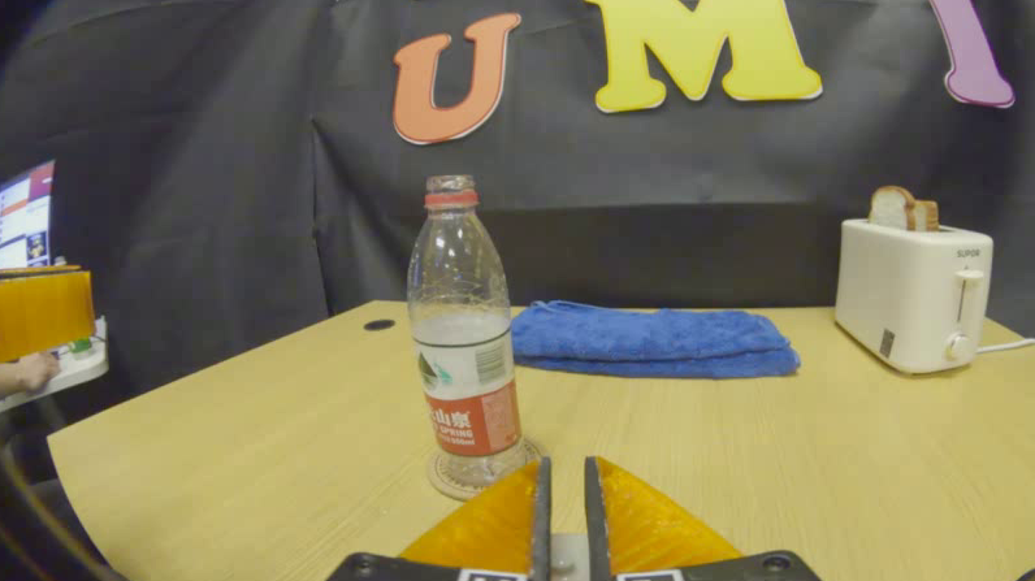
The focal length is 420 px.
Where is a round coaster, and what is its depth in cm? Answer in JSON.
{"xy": [459, 490], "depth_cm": 24.8}
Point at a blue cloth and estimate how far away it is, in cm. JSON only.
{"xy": [575, 337], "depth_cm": 50.1}
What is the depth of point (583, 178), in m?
0.649
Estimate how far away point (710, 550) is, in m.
0.077
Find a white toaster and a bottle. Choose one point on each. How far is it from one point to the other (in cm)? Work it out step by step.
White toaster: at (910, 304), depth: about 31.4 cm
Bottle: at (454, 278), depth: about 22.5 cm
Gap across the image: about 40.0 cm
Depth gap = 31.4 - 22.5 = 8.9 cm
Straight-line distance = sqrt(gap across the image^2 + depth gap^2) = sqrt(40.0^2 + 8.9^2) = 41.0 cm
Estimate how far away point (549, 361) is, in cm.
48.4
